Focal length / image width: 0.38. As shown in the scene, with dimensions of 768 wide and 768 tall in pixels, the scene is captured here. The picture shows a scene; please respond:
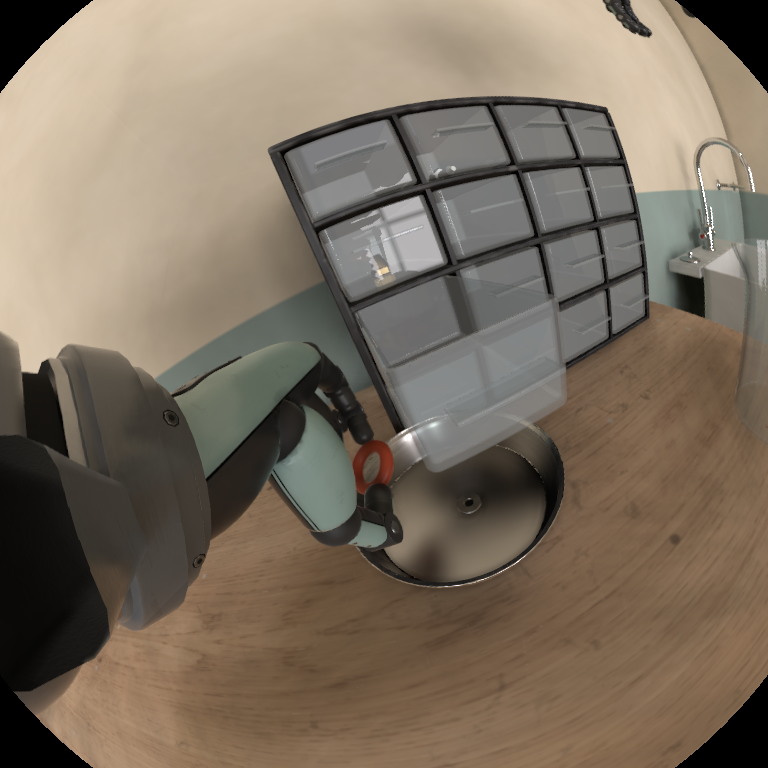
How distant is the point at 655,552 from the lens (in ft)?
0.326

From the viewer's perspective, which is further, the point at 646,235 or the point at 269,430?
the point at 646,235

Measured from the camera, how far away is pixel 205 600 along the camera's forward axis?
0.186 m

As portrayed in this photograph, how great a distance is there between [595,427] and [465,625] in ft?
0.624

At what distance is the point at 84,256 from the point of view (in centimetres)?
25.9

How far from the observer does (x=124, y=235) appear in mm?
273

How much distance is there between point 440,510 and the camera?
0.644 ft

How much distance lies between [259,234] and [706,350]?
1.933ft

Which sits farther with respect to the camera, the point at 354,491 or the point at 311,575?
the point at 311,575

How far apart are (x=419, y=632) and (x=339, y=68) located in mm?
626

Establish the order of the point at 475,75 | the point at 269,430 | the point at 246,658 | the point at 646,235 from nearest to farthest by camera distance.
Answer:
the point at 269,430
the point at 246,658
the point at 475,75
the point at 646,235

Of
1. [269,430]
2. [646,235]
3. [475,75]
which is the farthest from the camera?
[646,235]

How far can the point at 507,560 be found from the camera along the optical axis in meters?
0.142

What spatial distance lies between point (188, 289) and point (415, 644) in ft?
1.535

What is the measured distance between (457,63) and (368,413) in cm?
58.9

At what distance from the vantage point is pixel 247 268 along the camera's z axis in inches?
13.58

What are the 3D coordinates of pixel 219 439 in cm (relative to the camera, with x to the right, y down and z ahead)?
(-3.8, 1.3, 5.8)

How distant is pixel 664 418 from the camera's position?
169 millimetres

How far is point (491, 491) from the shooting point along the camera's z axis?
0.630ft

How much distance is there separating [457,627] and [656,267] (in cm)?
86.1

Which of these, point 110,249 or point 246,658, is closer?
point 246,658

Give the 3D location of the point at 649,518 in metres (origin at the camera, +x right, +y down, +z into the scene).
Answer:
(0.175, 0.089, 0.119)

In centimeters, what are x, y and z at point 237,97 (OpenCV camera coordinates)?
(-21.0, -41.0, 23.0)
